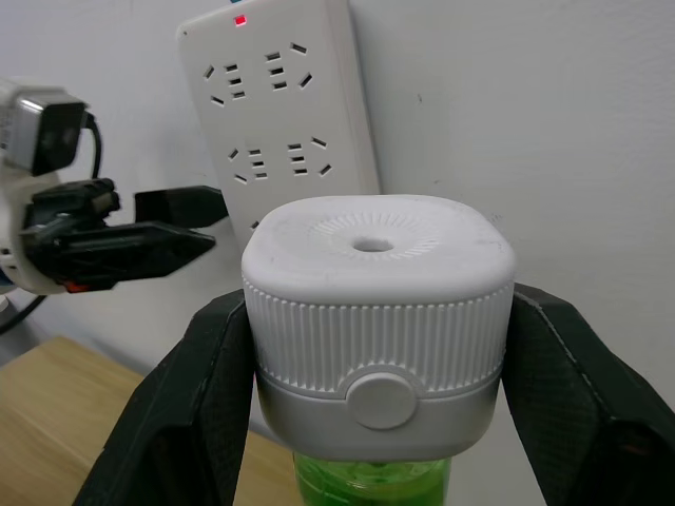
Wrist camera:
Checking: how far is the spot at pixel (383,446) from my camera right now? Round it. Roughly 8cm from the viewpoint.
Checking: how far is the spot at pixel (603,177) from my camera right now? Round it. Roughly 17cm from the viewpoint.
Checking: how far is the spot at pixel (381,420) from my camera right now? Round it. Roughly 8cm from the viewpoint.
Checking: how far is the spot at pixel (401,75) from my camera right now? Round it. Roughly 19cm from the viewpoint.
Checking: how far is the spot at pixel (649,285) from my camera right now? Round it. Roughly 18cm from the viewpoint.
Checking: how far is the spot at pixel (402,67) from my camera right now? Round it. Roughly 19cm from the viewpoint.
